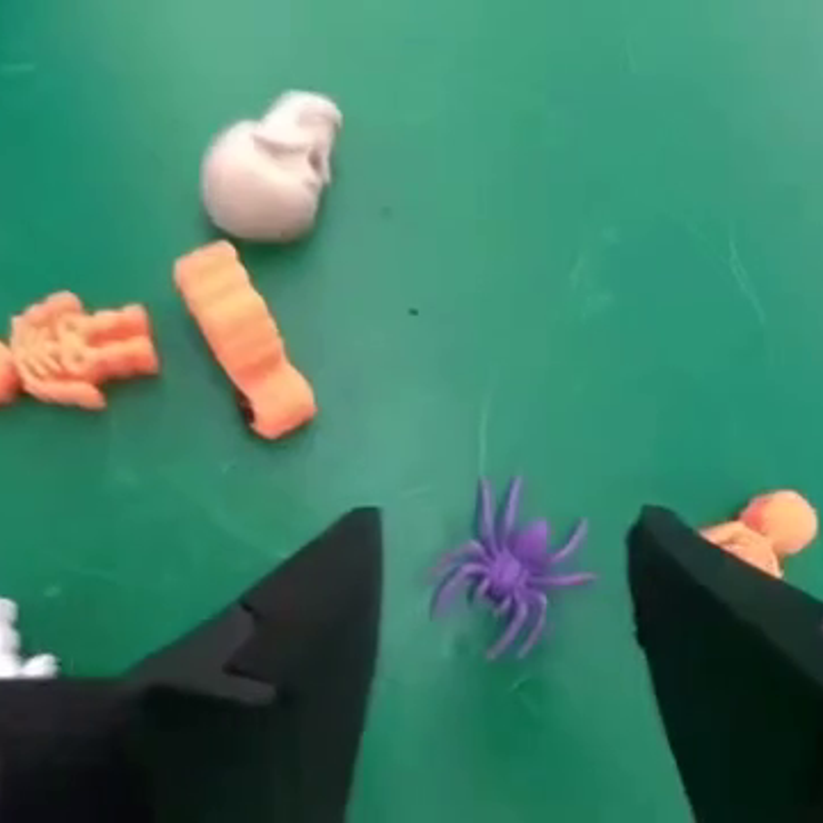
<question>Euclidean distance to the gripper's fingertips: which is smaller, that of the orange skeleton or that of the purple spider? Name the object.</question>
<answer>The purple spider</answer>
<question>Which horizontal direction does the orange skeleton take toward the cream skull in this image, right or left?</question>
<answer>Right</answer>
<question>To bring the orange skeleton over to the cream skull, does the robot need to move it down or up in the image?</question>
<answer>Up</answer>
